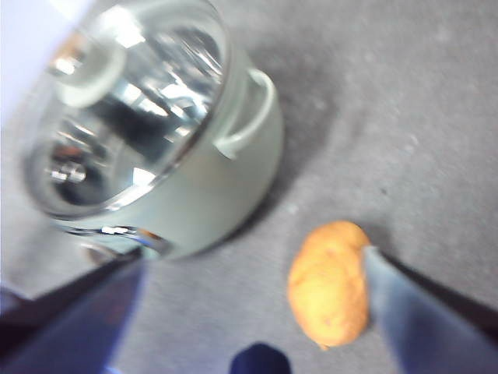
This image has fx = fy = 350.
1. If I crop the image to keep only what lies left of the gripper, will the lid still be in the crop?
yes
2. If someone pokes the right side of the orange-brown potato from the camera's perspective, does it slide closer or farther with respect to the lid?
closer
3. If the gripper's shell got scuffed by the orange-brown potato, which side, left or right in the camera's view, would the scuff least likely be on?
left
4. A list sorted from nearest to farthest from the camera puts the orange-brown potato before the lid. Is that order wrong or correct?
correct
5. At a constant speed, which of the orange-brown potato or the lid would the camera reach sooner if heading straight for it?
the orange-brown potato
